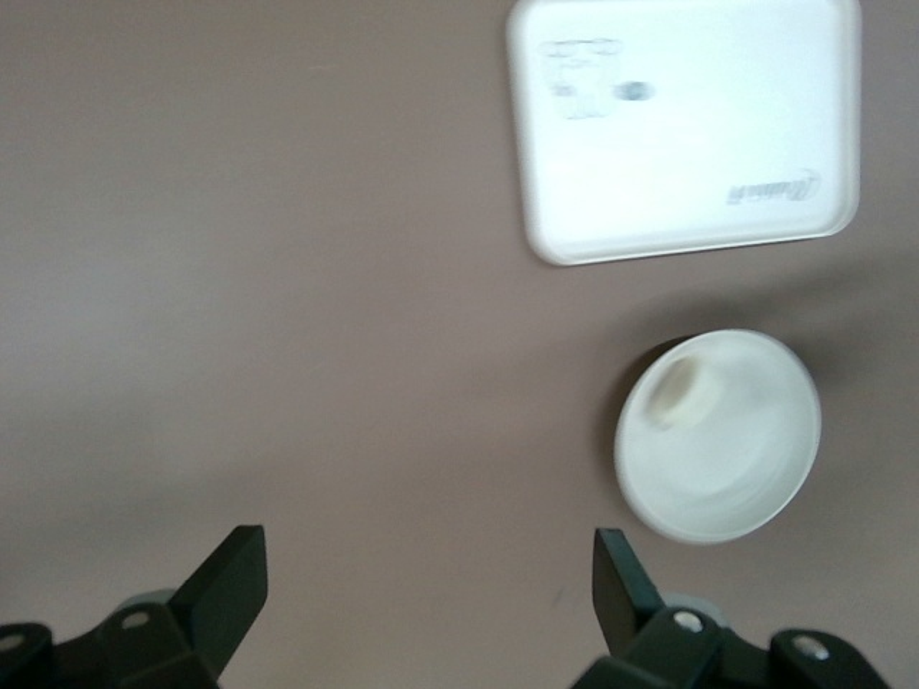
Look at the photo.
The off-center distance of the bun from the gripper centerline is 211 millimeters to the right.
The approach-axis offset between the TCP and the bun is 357 millimeters.
